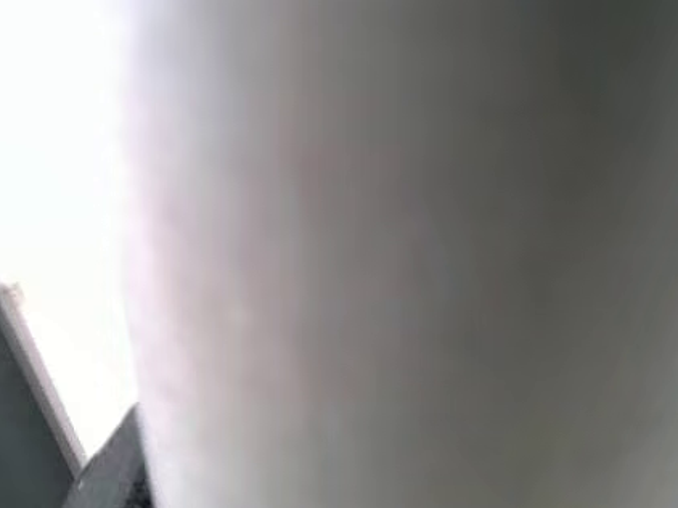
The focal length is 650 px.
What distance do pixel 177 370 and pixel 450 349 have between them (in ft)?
0.07

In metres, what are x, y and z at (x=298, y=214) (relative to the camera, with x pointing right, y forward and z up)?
(-0.003, 0.042, 0.002)

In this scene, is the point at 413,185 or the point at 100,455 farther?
the point at 100,455

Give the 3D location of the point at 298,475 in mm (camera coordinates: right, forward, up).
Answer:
(-3, 50, -17)

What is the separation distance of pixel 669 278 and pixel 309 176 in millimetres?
24

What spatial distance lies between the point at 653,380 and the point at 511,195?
0.02 m

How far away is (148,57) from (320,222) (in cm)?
2.5

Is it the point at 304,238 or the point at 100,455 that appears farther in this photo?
the point at 100,455

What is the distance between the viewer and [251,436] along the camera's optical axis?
0.166ft

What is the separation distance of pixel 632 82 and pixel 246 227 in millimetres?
25

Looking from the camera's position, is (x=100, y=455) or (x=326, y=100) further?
(x=100, y=455)

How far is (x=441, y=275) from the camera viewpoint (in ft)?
0.13

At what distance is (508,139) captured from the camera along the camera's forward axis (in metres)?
0.04

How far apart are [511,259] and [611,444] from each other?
0.064 ft

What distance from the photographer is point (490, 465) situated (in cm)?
4.8

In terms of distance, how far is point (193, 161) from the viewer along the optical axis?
46mm

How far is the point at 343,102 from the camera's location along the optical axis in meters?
0.04

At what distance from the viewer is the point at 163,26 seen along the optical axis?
49 millimetres

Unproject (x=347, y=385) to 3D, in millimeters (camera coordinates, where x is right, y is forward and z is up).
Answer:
(1, 45, -9)

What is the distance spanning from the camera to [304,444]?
1.89 inches

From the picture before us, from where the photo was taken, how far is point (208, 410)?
5.2 centimetres
